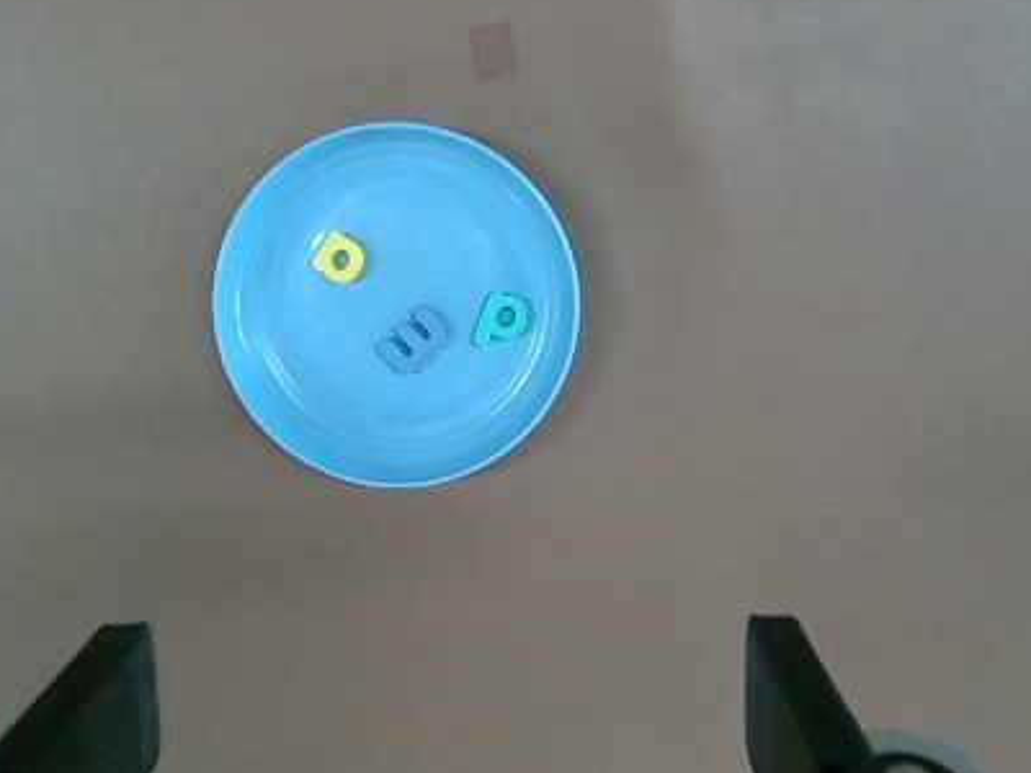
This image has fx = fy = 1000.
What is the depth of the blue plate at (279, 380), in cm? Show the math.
Actual size ≈ 19.9 cm
Edges: (212, 305), (581, 305)
Size in the image = 581 - 212 = 369 px
Distance from the camera = focal length · actual size / size in the image = 1000 · 19.9 / 369 = 53.9 cm
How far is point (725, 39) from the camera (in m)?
0.547
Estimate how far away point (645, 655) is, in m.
0.570
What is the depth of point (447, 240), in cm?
55.3
